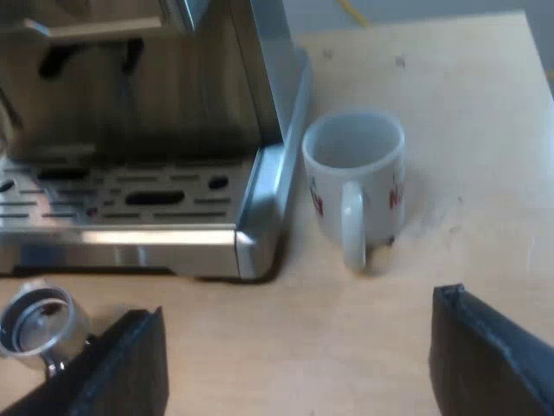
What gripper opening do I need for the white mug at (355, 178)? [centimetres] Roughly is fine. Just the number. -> 8
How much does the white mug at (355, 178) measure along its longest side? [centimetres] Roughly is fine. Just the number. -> 13
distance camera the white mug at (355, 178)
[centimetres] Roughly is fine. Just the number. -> 40
